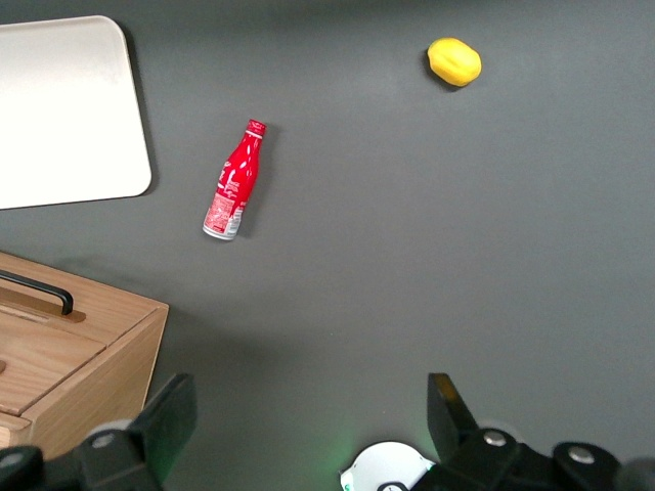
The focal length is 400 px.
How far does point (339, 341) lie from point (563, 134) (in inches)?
19.37

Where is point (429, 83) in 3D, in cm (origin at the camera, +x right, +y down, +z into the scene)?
(14.6, -24.5, 58.9)

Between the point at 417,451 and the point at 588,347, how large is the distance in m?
0.360

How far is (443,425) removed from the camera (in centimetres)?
11.7

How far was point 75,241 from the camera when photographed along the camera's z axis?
64.8 centimetres

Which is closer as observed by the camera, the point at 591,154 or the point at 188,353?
the point at 591,154

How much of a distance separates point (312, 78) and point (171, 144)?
0.245 meters

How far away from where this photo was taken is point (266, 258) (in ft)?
2.151

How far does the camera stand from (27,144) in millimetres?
618

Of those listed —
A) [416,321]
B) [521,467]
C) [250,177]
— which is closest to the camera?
[521,467]

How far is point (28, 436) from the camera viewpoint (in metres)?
0.377

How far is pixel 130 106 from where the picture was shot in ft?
1.991

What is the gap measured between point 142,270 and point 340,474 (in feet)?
1.704

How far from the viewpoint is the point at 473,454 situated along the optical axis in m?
0.089

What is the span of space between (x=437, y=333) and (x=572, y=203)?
30.7 centimetres

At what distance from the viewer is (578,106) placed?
60.0 cm

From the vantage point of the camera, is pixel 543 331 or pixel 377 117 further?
pixel 543 331

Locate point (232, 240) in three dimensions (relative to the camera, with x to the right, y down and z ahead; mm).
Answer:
(-163, -9, 649)

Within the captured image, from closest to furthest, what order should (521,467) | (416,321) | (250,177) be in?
1. (521,467)
2. (250,177)
3. (416,321)

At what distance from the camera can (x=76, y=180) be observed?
0.629m

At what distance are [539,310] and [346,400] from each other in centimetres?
37.2

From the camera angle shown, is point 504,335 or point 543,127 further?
point 504,335

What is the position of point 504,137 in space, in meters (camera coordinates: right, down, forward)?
(0.267, -0.169, 0.610)
